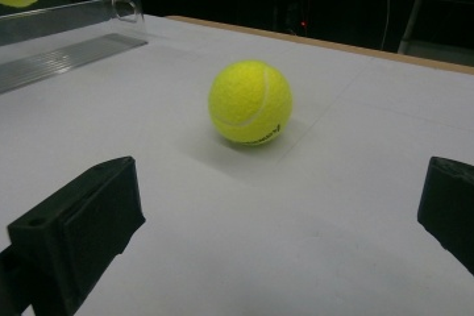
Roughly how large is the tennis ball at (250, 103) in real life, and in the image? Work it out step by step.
Real size ≈ 6.0 cm
Edges: (250, 61), (250, 144)
Size in the image = 144 - 61 = 83 px
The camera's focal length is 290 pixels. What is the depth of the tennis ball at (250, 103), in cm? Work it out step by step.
Depth = focal length * real size / size in the image = 290 * 6.0 / 83 = 21.0 cm
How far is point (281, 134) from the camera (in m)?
0.252
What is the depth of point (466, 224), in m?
0.075
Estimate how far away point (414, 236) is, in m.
0.170
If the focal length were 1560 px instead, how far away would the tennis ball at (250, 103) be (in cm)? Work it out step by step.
Depth = focal length * real size / size in the image = 1560 * 6.0 / 83 = 112.8 cm
